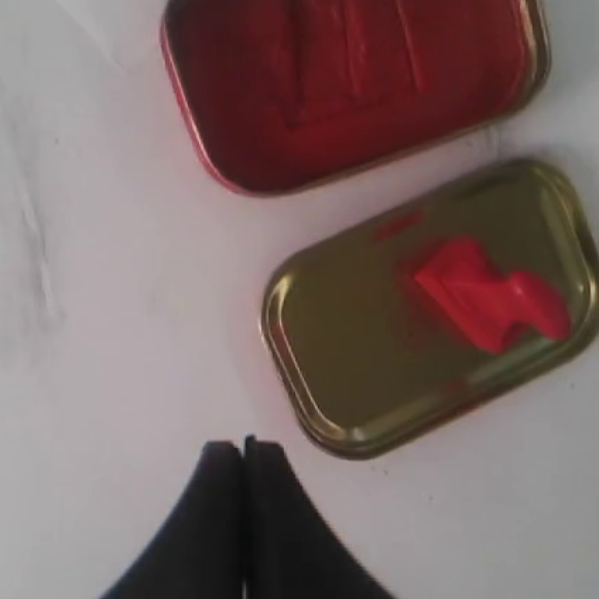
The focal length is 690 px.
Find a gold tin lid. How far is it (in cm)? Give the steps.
Location: (383, 349)
Endpoints: (282, 379), (591, 239)
Size in the image = sqrt((591 - 282)^2 + (379 - 239)^2) = 339 px
Actual size ≈ 13.3 cm
Distance = focal length * actual size / size in the image = 690 * 13.3 / 339 = 27.1 cm
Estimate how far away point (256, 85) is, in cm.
24.0
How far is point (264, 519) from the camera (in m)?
0.089
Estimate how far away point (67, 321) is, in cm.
24.5
